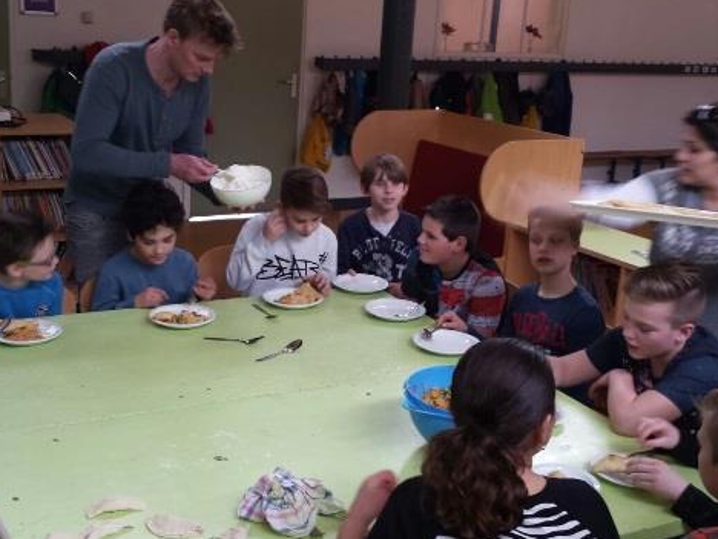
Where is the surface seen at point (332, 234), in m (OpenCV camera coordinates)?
(-0.09, -0.12, 3.15)

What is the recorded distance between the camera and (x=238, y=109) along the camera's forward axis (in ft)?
21.2

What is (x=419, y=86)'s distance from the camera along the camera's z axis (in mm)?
6957

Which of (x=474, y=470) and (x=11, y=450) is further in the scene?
(x=11, y=450)

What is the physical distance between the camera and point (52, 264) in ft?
8.45

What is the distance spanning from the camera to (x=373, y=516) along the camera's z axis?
1.41 m

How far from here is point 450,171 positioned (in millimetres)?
4675

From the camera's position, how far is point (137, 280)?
2786 millimetres

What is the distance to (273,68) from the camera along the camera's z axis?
21.3ft

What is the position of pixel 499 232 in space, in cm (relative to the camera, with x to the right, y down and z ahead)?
(72, -19, 467)

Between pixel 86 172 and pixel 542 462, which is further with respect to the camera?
pixel 86 172

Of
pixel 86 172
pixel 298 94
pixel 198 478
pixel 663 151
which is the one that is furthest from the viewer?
pixel 663 151

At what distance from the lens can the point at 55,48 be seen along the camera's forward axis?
5640 millimetres

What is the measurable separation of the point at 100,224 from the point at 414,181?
229 centimetres

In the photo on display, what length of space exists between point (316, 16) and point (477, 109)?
1.51 metres

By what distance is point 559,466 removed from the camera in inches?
67.5

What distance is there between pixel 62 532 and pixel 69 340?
0.92 meters

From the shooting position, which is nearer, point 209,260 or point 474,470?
point 474,470

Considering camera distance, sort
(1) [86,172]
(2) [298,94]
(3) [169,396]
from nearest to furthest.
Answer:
(3) [169,396], (1) [86,172], (2) [298,94]

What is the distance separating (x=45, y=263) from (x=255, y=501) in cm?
131

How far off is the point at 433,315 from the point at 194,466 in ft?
4.48

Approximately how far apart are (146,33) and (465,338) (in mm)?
4361

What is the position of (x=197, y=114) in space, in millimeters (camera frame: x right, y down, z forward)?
(-536, -513, 2959)
